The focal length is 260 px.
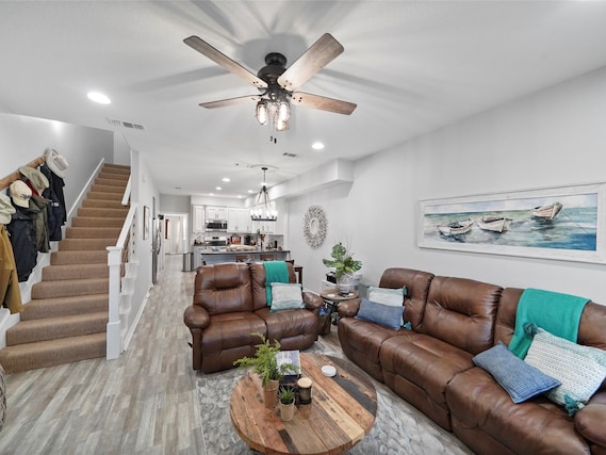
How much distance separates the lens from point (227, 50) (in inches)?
71.5

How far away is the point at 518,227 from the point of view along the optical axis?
2.39m

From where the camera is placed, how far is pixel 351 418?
1460 mm

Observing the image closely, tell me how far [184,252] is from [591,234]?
1013cm

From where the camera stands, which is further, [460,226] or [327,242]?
[327,242]

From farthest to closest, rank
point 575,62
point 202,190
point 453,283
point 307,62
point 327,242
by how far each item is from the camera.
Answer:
point 202,190
point 327,242
point 453,283
point 575,62
point 307,62

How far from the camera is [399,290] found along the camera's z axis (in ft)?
9.71

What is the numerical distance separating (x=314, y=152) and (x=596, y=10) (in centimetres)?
314

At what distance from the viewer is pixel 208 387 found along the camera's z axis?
245 centimetres

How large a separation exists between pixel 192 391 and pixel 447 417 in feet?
7.09

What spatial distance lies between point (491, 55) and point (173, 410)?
368 cm

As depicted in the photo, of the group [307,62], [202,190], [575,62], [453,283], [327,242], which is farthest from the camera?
[202,190]

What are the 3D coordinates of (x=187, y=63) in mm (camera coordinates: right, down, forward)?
(-864, -1237, 1945)

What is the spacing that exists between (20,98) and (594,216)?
5165 millimetres

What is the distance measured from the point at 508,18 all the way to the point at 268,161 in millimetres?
3740

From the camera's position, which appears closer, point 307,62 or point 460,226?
point 307,62

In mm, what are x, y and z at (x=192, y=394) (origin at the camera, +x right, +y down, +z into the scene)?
(-1004, 1520, 2347)

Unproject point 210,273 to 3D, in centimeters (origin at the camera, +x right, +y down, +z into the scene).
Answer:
(-117, 58, 326)

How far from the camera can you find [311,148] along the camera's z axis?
3974mm

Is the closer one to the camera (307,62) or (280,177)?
(307,62)

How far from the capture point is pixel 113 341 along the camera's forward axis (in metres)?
2.98

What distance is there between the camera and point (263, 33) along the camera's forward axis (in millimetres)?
1638

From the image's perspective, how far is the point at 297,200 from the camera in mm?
6726
